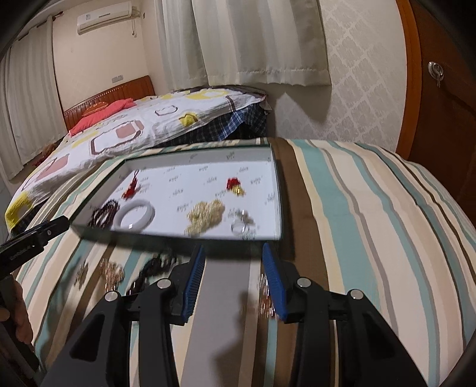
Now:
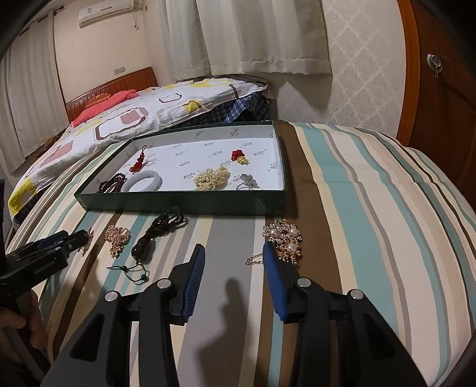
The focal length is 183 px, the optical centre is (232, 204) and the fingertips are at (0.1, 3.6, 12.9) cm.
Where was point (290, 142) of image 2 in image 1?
[289, 166]
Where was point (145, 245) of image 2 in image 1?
[139, 288]
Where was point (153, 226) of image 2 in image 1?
[145, 268]
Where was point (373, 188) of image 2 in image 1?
[374, 219]
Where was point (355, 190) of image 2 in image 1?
[356, 222]
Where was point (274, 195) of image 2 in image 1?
[270, 241]
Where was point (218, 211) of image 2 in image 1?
[212, 252]
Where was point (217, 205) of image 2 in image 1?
[211, 246]
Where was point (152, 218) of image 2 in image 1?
[145, 257]
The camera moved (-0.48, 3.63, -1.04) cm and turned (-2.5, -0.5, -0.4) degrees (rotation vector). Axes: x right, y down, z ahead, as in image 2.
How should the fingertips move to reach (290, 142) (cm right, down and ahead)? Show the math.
Match in image 1: (289, 166)
Lens distortion: too large to triangulate
Depth by eye ≈ 31.2 cm
Right of the camera ≈ 10.8 cm
Down from the camera ≈ -11.5 cm
Offset = (right, down, depth) − fingertips = (10.8, -11.5, 31.2) − (0.1, 3.6, 12.9) = (10.7, -15.1, 18.3) cm
Is that point where the fingertips would close? no
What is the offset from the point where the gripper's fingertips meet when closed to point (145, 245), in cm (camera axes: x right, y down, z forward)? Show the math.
Match in image 1: (139, 288)
Lens distortion: too large to triangulate
Depth by eye ≈ 16.9 cm
Right of the camera ≈ -9.0 cm
Down from the camera ≈ 4.3 cm
Offset = (right, down, depth) − fingertips = (-9.0, 4.3, 16.9) − (0.1, 3.6, 12.9) = (-9.1, 0.7, 4.0) cm
Is that point where the fingertips would close? no
